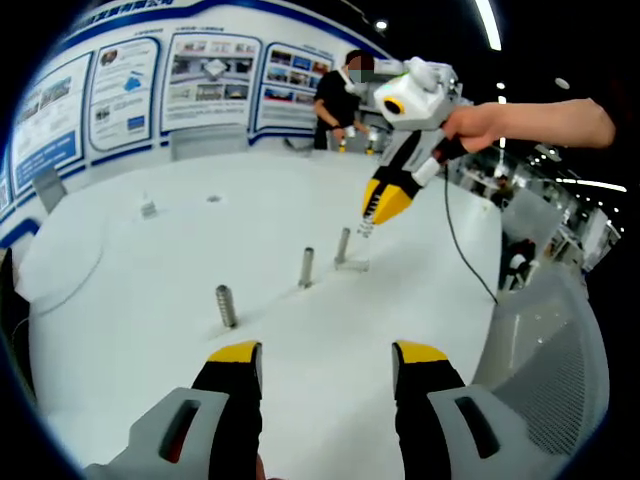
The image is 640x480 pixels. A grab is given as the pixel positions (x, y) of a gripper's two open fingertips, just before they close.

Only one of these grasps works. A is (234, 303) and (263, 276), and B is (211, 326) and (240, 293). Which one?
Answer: B

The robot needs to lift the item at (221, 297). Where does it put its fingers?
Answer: [[216, 328], [237, 292]]

